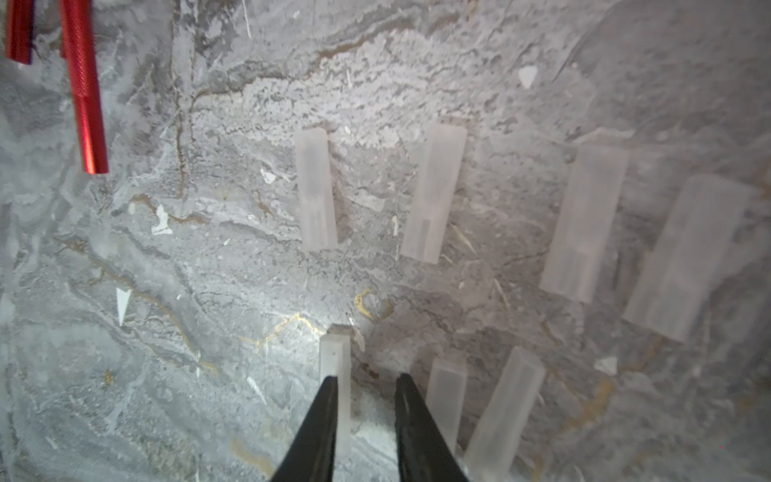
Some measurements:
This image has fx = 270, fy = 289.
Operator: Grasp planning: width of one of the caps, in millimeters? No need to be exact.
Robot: 13 millimeters.
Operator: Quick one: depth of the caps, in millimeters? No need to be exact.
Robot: 90 millimeters.
